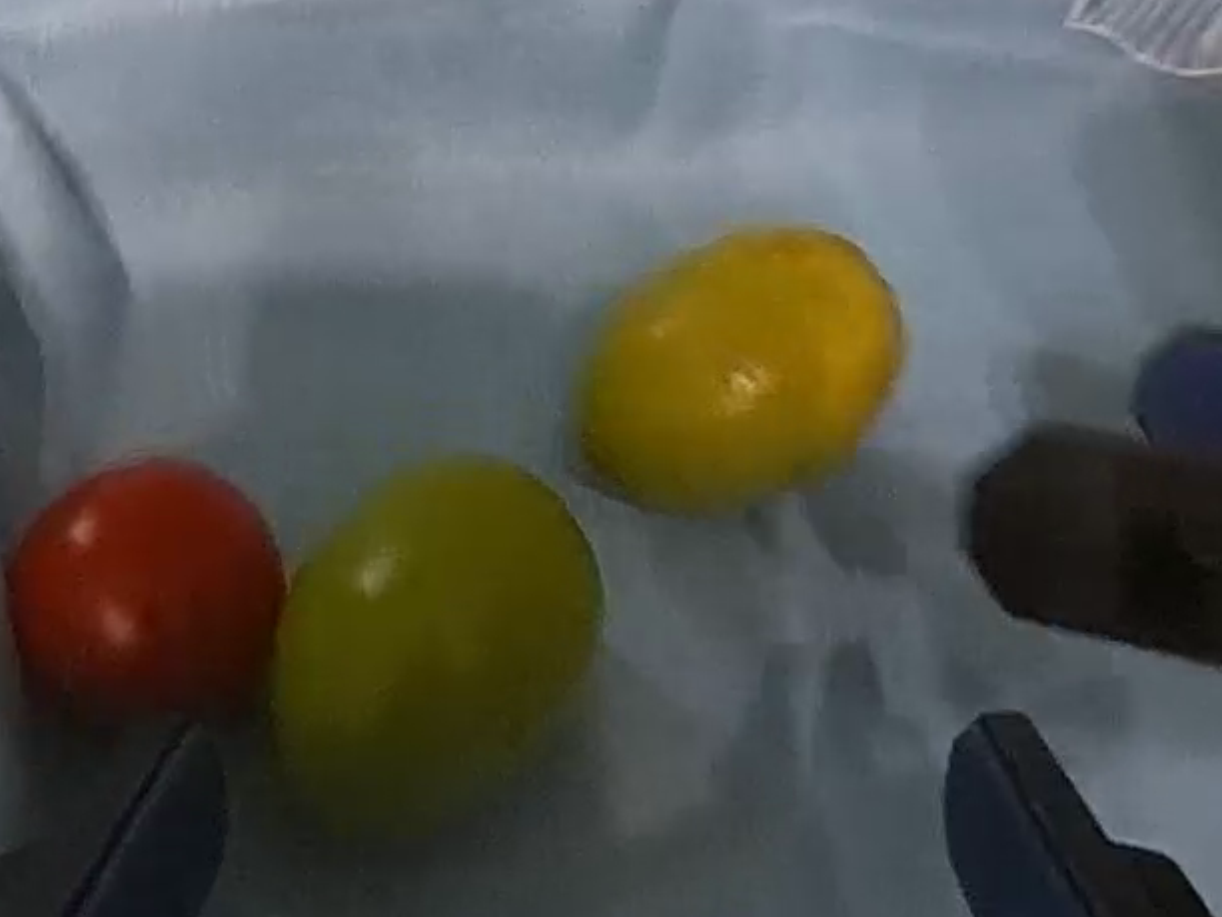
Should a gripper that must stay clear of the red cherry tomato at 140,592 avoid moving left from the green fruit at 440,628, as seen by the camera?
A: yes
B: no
A
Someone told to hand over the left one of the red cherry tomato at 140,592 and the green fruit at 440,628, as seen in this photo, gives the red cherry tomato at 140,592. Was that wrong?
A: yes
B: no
B
